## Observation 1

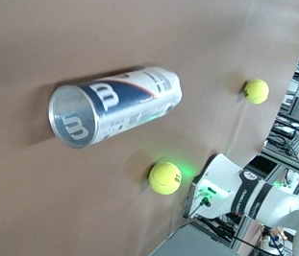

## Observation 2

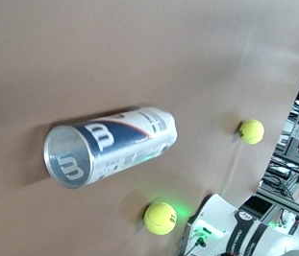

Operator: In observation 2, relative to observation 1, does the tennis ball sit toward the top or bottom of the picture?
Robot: bottom
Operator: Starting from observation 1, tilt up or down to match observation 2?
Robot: up
